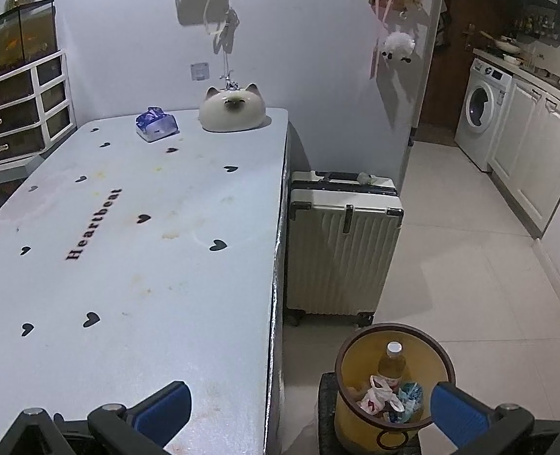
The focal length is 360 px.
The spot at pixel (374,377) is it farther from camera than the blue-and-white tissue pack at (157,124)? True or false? false
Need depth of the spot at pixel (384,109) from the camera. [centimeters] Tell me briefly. 107.5 cm.
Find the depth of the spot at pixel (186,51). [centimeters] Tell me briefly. Around 99.2 cm.
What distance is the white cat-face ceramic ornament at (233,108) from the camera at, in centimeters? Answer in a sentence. The white cat-face ceramic ornament at (233,108) sits about 89.9 cm away.
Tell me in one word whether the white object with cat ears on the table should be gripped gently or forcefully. Gently
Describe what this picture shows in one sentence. A gripper faces a white table with black heart marks, with a ribbed suitcase and an open bin of trash beside it and a washing machine in the room beyond.
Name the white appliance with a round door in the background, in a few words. A front-loading washing machine
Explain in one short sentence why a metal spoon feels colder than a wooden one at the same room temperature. Metal conducts heat away from your hand faster than wood does.
